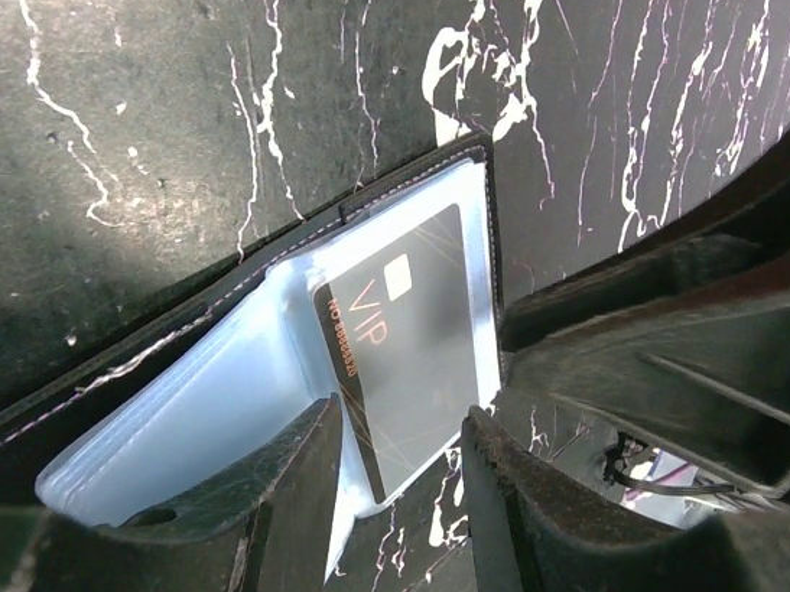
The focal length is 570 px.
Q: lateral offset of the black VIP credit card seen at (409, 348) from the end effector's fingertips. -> right: 0.003 m
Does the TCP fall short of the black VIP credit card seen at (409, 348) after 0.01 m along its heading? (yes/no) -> yes
